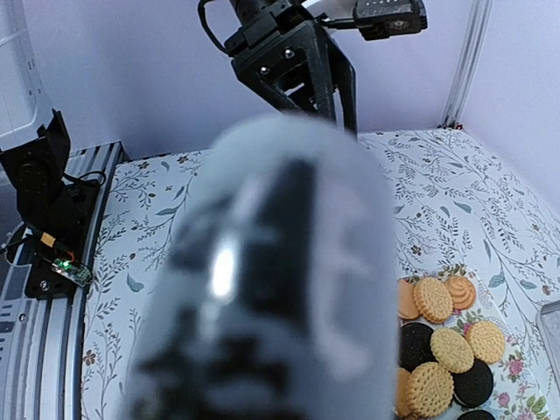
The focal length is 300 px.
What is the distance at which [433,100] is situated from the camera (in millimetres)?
588

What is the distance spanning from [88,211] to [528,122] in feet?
2.493

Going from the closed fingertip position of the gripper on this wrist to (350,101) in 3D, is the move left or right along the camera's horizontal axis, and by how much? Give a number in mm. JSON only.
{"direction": "right", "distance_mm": 56}

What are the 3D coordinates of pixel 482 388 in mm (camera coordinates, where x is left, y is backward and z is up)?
(-176, -185, -158)

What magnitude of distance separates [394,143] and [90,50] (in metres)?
0.542

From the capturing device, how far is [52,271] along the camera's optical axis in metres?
0.260

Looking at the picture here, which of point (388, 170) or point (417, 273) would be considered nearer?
point (417, 273)

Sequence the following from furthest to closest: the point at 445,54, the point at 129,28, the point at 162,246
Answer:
the point at 445,54
the point at 129,28
the point at 162,246

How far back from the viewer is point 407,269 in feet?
0.998

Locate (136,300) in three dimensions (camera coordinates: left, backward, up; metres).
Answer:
(0.145, -0.264, -0.092)

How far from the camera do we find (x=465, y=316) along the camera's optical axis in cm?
25.3

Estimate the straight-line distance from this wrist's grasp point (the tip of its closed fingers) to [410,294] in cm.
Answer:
20.6

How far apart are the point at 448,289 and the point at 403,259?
63 mm

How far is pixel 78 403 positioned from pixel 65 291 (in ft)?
0.396

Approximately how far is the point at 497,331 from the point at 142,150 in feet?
1.964

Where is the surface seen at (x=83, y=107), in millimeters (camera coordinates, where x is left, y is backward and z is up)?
(344, -421, 176)

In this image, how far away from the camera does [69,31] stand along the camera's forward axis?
32.9cm

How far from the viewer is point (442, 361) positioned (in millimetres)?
195

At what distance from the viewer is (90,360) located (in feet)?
0.694

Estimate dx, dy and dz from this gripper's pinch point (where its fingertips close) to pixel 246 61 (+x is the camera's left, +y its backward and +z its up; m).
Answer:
(0.025, -0.095, 0.153)

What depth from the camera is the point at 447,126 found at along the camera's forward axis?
637 millimetres

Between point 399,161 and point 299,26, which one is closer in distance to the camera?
point 299,26

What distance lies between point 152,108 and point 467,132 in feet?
2.211

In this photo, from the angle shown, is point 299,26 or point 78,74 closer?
point 299,26

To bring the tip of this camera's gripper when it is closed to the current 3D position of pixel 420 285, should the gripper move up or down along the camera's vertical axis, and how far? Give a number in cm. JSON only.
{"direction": "down", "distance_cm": 2.2}

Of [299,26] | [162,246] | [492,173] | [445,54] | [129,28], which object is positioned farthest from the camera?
[445,54]

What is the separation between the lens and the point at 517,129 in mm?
453
